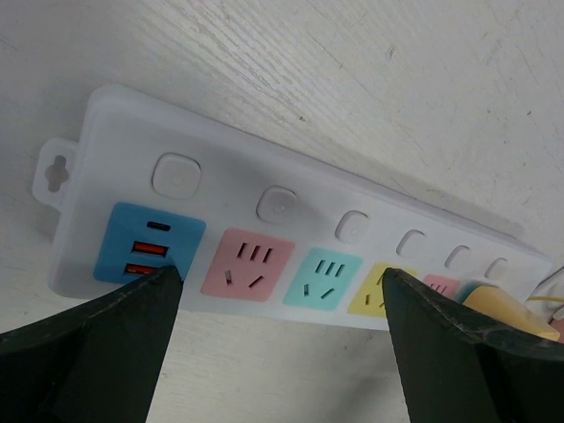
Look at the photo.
Query: Which horizontal direction in the frame should the gripper slide to get away from the yellow plug near x=490, y=301?
Result: left
Query: The yellow plug near x=490, y=301 is the target. Which way does the white power strip near x=298, y=235 have to move in the image to reach it, right or left?
Result: right
Query: From the yellow plug near x=490, y=301, which vertical direction in the image leads to the white power strip near x=298, y=235? Say up or down.
Result: up
